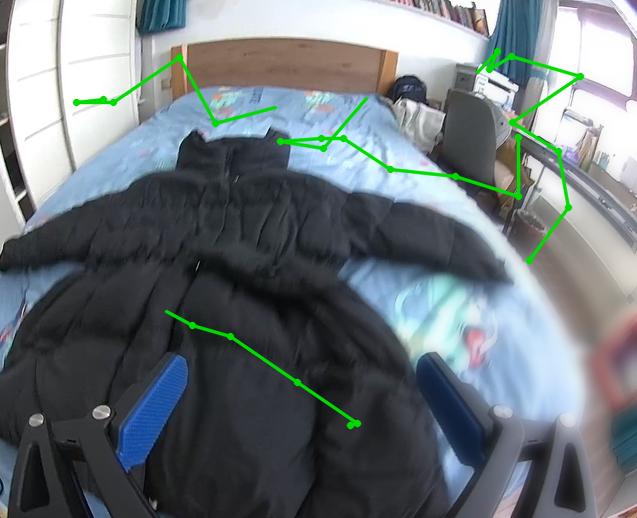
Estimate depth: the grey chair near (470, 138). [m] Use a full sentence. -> The picture puts the grey chair near (470, 138) at a depth of 1.21 metres.
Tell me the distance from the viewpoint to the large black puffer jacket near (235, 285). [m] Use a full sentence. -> The camera sees the large black puffer jacket near (235, 285) at a depth of 0.31 metres.
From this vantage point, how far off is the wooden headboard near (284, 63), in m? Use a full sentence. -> The wooden headboard near (284, 63) is at a depth of 1.51 metres.
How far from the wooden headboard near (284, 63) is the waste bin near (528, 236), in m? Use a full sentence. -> In the real scene, the waste bin near (528, 236) and the wooden headboard near (284, 63) are separated by 1.95 metres, point to point.
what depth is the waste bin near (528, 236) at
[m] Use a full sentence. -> The distance from the camera to the waste bin near (528, 236) is 1.36 metres.
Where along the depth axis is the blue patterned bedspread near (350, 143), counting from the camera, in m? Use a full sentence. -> The distance from the camera to the blue patterned bedspread near (350, 143) is 1.00 metres.
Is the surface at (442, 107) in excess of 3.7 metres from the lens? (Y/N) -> N
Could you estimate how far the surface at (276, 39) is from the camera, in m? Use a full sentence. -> The estimated depth of the surface at (276, 39) from the camera is 1.40 metres.
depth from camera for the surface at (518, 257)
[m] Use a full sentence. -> The distance between the lens and the surface at (518, 257) is 0.56 metres.
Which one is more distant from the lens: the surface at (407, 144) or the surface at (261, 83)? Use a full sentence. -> Of the surface at (407, 144) and the surface at (261, 83), the one sitting further away is the surface at (261, 83).
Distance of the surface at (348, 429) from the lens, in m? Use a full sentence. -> The surface at (348, 429) has a depth from the camera of 0.21 metres.
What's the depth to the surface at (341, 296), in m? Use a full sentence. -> From the viewpoint of this photo, the surface at (341, 296) is 0.33 metres away.
